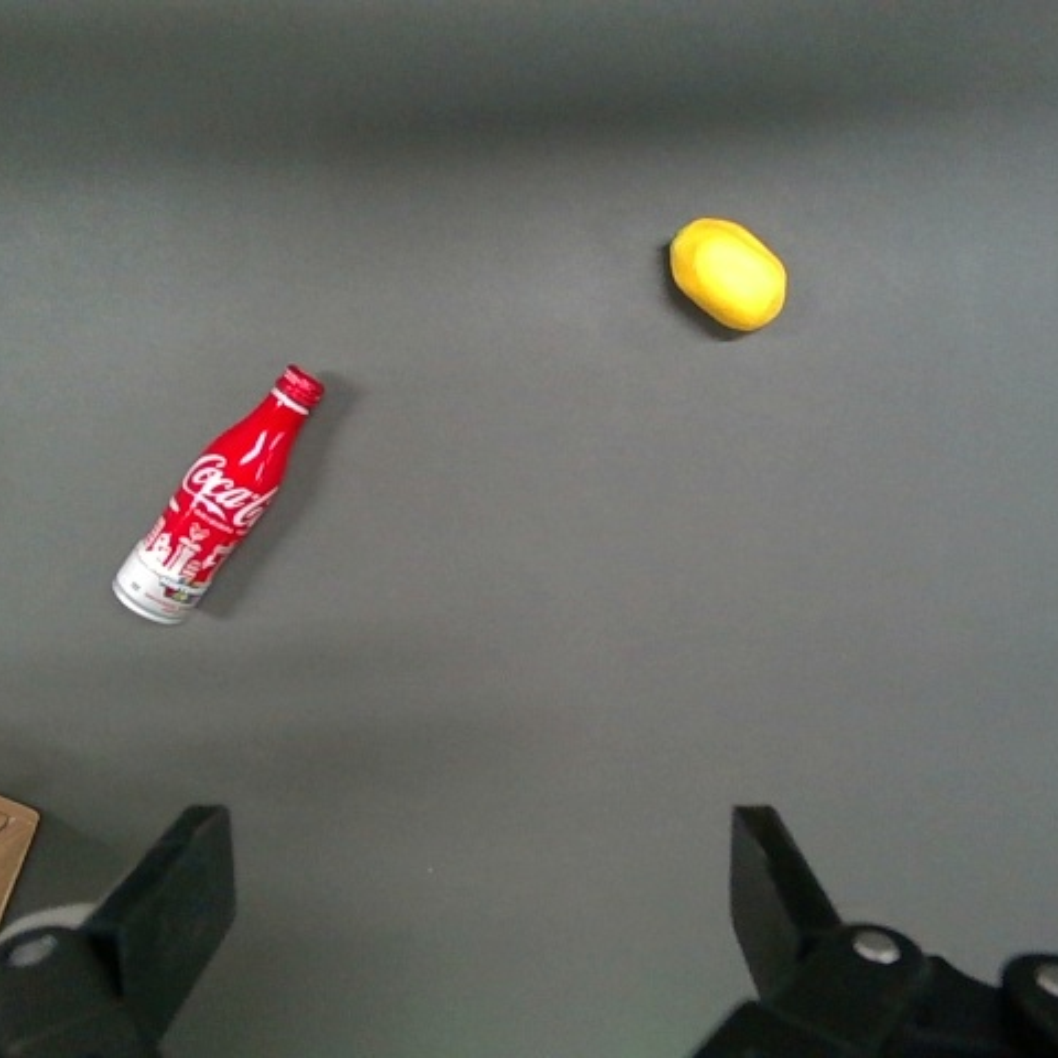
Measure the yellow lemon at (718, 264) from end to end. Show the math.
True size ≈ 8.2 cm
Edges: (682, 228), (772, 318)
Size in the image = √((772 - 682)² + (318 - 228)²) = 127 px
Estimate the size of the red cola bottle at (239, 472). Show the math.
True size ≈ 19.7 cm
Edges: (139, 614), (308, 375)
Size in the image = √((308 - 139)² + (614 - 375)²) = 293 px
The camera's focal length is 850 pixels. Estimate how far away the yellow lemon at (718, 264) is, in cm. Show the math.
Distance = focal length × true size / size in the image = 850 × 8.2 / 127 = 54.9 cm
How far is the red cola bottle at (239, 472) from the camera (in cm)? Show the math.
Distance = focal length × true size / size in the image = 850 × 19.7 / 293 = 57.2 cm
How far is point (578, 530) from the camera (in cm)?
60.0
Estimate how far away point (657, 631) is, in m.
0.615
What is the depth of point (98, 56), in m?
0.538
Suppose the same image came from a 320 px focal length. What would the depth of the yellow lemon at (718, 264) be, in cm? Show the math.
Distance = focal length × true size / size in the image = 320 × 8.2 / 127 = 20.7 cm
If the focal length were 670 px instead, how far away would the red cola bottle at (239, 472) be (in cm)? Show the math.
Distance = focal length × true size / size in the image = 670 × 19.7 / 293 = 45.0 cm
